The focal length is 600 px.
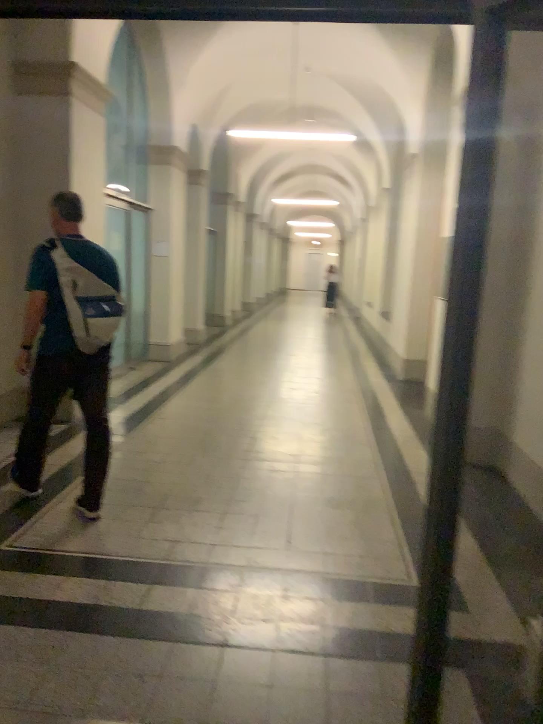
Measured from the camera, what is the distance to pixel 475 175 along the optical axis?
152cm

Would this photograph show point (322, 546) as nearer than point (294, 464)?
Yes

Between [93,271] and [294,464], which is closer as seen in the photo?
[93,271]

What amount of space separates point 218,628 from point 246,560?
1.85 ft

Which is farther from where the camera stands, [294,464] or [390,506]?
[294,464]

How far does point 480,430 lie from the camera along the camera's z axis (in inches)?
184

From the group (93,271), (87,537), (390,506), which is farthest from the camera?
(390,506)

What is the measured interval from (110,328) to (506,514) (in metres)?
2.65

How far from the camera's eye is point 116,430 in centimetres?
494

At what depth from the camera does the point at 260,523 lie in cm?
341

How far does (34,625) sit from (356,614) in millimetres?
1324

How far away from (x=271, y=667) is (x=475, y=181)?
181 centimetres

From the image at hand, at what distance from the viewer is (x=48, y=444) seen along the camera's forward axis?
4.55 m

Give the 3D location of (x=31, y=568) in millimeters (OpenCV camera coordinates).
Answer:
(-1118, 1002, 2809)

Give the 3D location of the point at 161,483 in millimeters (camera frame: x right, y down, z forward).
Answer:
(-716, 850, 3943)

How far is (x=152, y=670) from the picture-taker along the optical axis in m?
2.16

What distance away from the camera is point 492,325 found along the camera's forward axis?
15.1 ft

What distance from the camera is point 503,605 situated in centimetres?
260

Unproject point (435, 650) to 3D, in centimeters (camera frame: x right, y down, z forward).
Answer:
(49, 87, 177)

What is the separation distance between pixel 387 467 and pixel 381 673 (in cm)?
230

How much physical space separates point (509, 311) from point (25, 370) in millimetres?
3352

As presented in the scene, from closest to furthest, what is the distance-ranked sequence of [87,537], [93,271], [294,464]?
[87,537]
[93,271]
[294,464]

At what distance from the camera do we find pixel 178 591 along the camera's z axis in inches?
105
